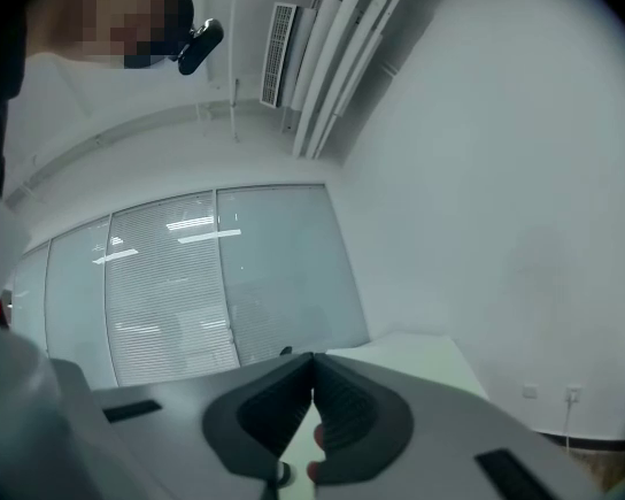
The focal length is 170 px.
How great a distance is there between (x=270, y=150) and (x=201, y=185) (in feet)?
2.62

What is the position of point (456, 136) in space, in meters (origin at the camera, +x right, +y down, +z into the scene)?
(0.789, -0.650, 0.708)

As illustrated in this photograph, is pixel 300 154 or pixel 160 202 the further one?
pixel 300 154

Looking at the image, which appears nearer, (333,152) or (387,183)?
(387,183)

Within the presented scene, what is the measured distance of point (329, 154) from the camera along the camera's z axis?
190.6cm

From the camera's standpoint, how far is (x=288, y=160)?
5.622ft

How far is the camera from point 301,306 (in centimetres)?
126.7

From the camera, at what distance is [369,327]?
1.33 metres

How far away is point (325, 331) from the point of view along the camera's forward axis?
4.085 feet

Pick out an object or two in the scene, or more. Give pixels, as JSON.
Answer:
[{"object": "board", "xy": [291, 456]}]

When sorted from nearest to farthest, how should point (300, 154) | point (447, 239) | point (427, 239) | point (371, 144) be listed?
point (447, 239) → point (427, 239) → point (371, 144) → point (300, 154)

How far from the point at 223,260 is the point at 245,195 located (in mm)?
603

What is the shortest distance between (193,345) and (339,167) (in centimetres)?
214.8

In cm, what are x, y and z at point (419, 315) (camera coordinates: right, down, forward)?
(79.3, 47.2, 109.8)

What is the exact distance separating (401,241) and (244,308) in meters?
1.26

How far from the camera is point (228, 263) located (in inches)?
48.35

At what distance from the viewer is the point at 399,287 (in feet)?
4.19

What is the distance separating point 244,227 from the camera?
4.460 ft
